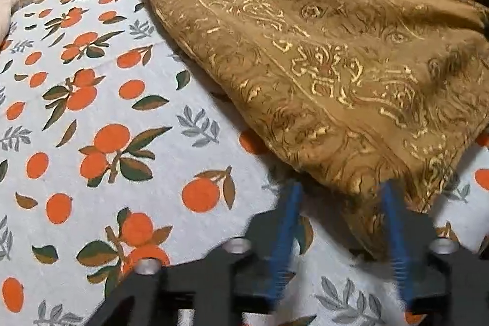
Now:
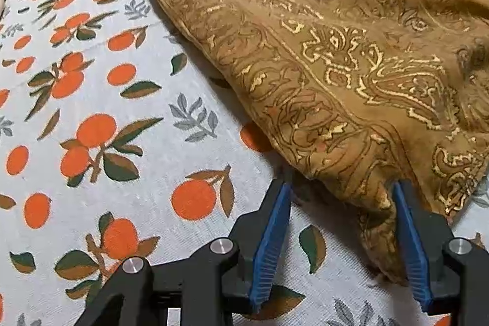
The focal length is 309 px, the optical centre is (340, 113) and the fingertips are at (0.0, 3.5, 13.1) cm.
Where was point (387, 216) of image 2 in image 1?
[360, 201]
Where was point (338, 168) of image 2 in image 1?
[319, 160]
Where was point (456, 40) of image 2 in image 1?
[430, 50]
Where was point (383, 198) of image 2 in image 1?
[355, 184]
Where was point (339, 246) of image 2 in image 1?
[323, 230]
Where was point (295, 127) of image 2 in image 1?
[286, 130]
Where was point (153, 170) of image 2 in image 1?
[165, 171]
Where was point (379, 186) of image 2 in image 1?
[353, 174]
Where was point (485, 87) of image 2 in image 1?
[455, 92]
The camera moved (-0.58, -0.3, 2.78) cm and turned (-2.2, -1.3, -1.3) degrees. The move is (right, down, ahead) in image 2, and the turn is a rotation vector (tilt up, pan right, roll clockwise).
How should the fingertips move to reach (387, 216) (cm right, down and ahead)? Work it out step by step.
In image 1: (360, 201)
Lens distortion: small
Corrected for the turn = (360, 201) rotated by (2.2, 1.3, 1.3) degrees = (365, 189)
Shift in y = 189 - 216 = -27 px
Pixels from centre = 189 - 113 = 76 px
Depth = (focal length × move down - pixels from centre × move ahead) / shift = (309 × (-0.3) - 76 × 2.78) / (-27) = (-92.7 - 211.28) / (-27) = -303.98 / (-27) = 11.3 cm
Right of the camera ≈ 1.8 cm
Down from the camera ≈ 3.9 cm
From the fingertips = (right, down, depth) - fingertips = (1.8, 3.9, 11.3) - (0.0, 3.5, 13.1) = (1.8, 0.4, -1.8) cm
If I closed now, would that point be between the fingertips? yes
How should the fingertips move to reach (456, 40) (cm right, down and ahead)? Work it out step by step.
In image 1: (430, 50)
Lens distortion: too large to triangulate
Depth by eye ≈ 21.8 cm
Right of the camera ≈ 8.8 cm
Down from the camera ≈ -5.5 cm
From the fingertips = (right, down, depth) - fingertips = (8.8, -5.5, 21.8) - (0.0, 3.5, 13.1) = (8.8, -9.0, 8.7) cm
If I closed now, would that point be between the fingertips? no
